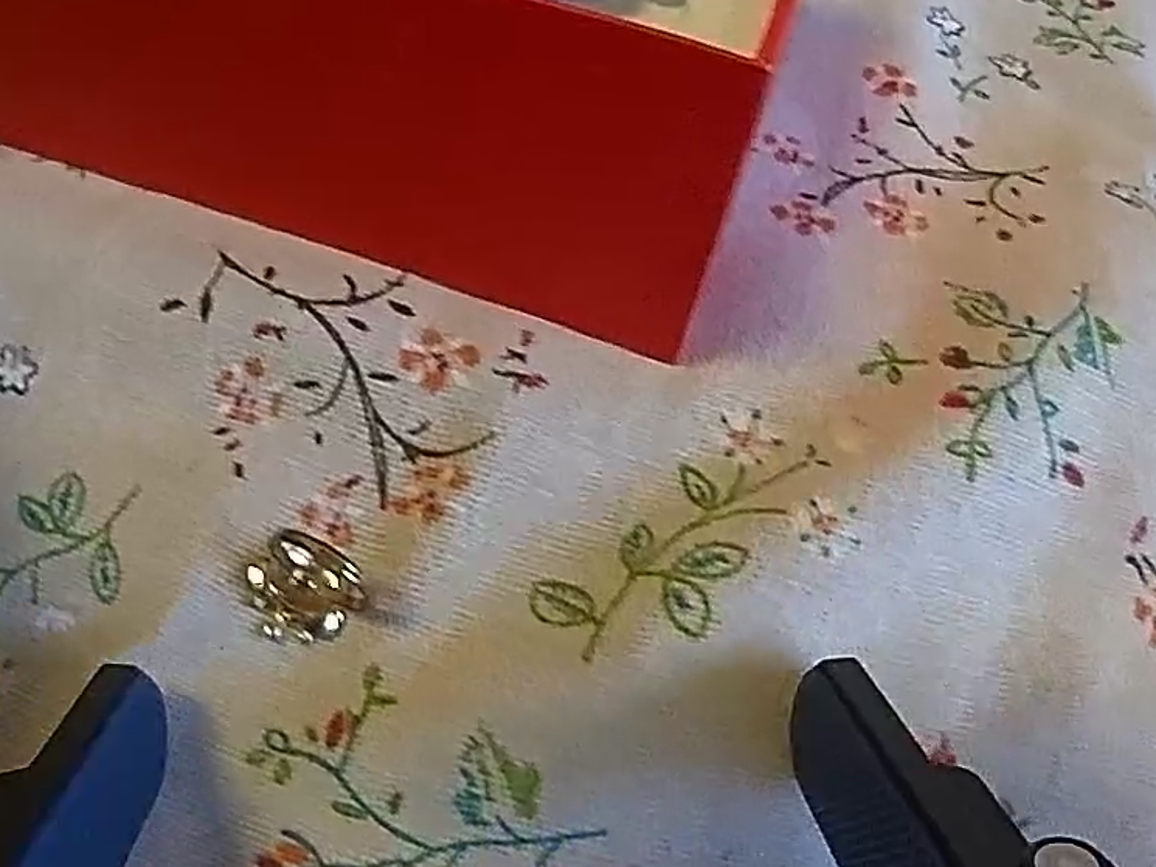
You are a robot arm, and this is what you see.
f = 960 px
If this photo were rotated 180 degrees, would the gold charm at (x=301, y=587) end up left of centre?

no

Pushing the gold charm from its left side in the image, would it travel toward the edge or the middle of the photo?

the middle

